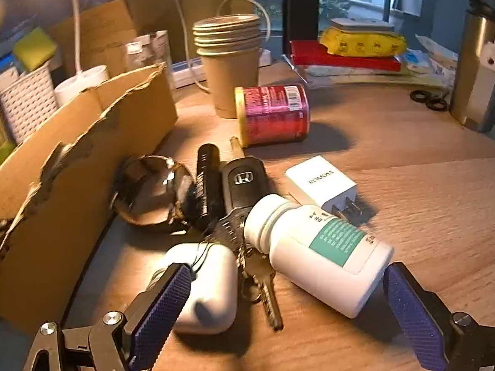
Could a parallel gripper set to 0.09 metres close around the white pill bottle?
Answer: Yes.
